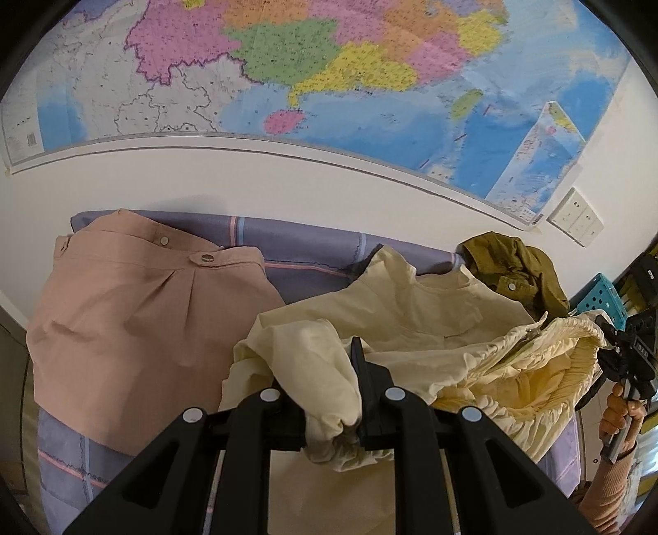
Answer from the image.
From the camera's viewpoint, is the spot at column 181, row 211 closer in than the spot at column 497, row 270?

yes

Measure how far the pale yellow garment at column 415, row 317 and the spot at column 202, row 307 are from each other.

about 0.231 m

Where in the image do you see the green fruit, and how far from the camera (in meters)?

not in view

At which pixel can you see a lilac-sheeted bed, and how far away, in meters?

column 304, row 251, 0.323 m

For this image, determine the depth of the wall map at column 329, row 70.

about 0.163 m

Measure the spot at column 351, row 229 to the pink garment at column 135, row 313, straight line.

about 0.268 m

